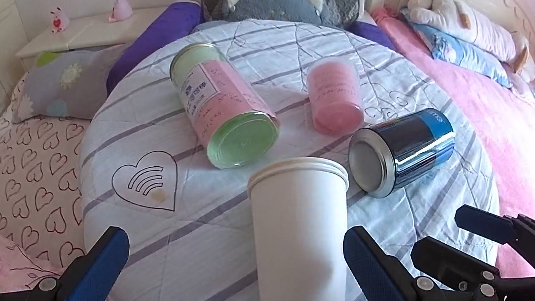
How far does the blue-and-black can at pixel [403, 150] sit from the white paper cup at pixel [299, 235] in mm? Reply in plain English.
That's roughly 121 millimetres.
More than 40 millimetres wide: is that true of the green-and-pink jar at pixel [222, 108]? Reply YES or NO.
YES
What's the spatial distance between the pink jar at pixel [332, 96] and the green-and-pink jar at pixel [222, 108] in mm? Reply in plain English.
My estimate is 113 millimetres.
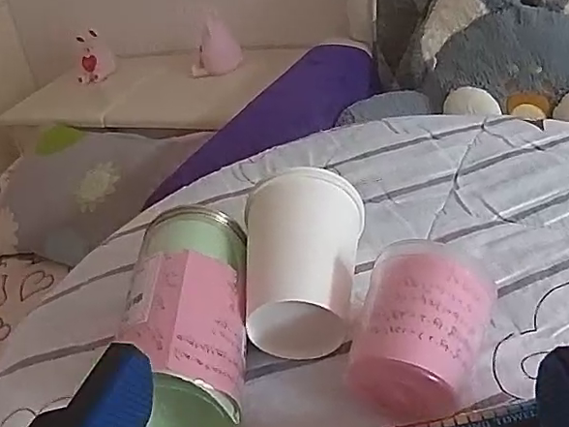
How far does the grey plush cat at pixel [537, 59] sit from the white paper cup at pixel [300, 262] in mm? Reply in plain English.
That's roughly 715 millimetres.
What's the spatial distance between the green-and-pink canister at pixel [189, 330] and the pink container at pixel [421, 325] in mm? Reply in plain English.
My estimate is 106 millimetres.
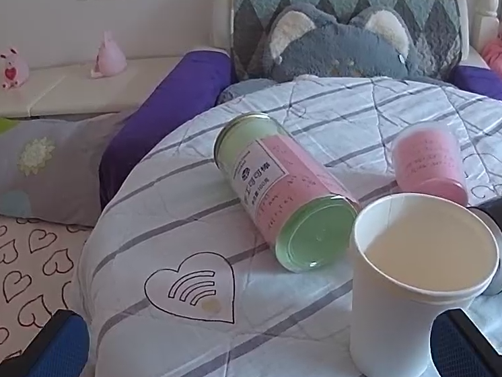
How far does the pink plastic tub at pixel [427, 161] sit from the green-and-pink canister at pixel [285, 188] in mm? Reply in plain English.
That's roughly 122 millimetres.
